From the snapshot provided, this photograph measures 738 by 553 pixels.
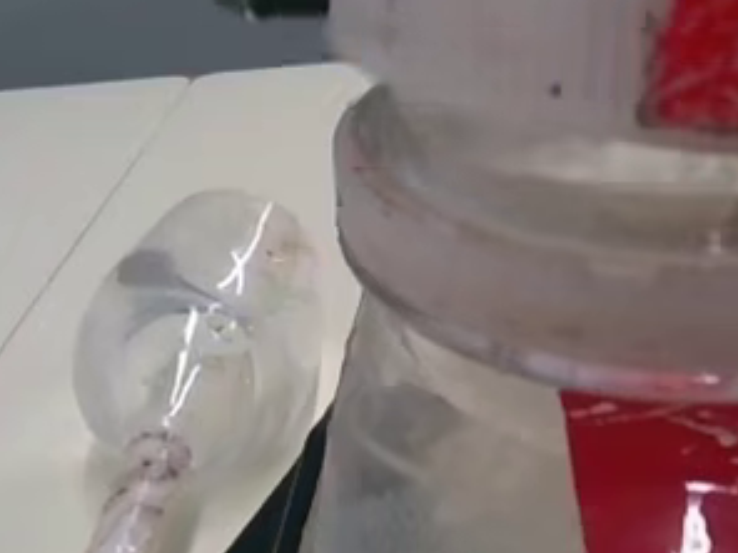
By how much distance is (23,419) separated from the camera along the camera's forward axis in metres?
0.364

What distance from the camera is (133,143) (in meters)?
0.567

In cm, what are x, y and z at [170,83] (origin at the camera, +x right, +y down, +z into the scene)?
(-11.9, -11.8, 63.3)

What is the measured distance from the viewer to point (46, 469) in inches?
13.28

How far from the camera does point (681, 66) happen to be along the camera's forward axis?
0.064 meters

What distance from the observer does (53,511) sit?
0.319 metres

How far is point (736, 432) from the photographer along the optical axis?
0.196 ft

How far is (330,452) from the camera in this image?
0.071m

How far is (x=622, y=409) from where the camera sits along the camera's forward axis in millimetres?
61

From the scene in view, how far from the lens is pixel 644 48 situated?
64 mm
